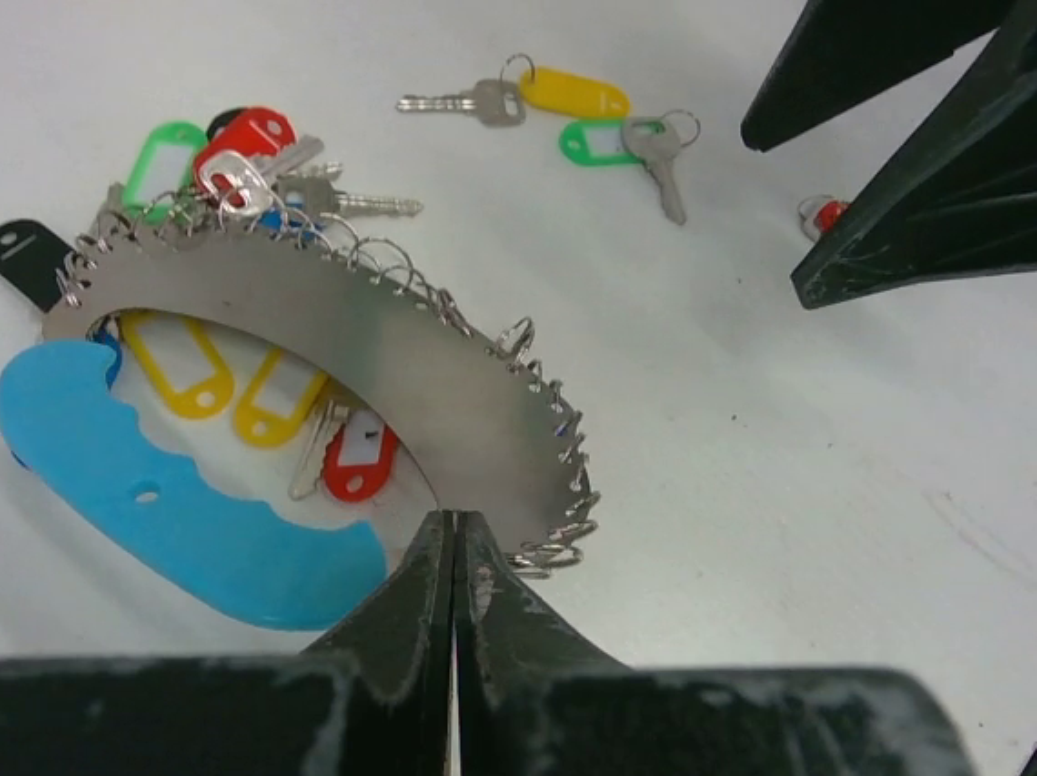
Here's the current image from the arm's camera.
Query: If the robot shifts sideways to the camera's left, does it go toward or away from the green tag near column 161, row 171?
Result: toward
Query: If the green tag near column 161, row 171 slid steadily rightward across the picture while the red tag near column 359, row 455 stayed put, would their side-to-side gap shrink at first?
Result: yes
Query: Which side of the yellow tag near column 550, row 89, left or right from the camera's view, is farther from the red tag near column 359, row 455 for a hand to reach in?
Result: right
